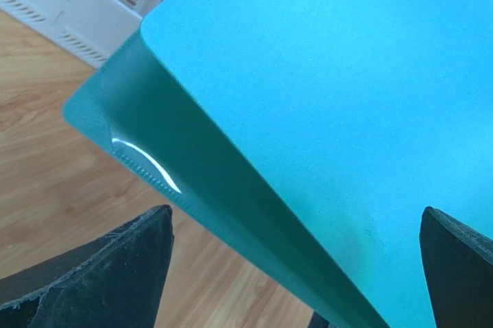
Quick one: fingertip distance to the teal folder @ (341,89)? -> That's about 6.2 centimetres.
